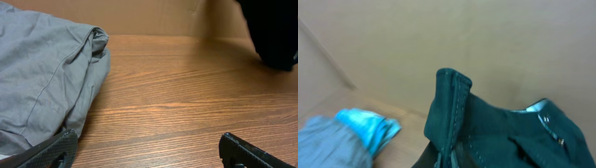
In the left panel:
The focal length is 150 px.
range to the grey garment located at (x=42, y=74) from gripper tips:
16.7 centimetres
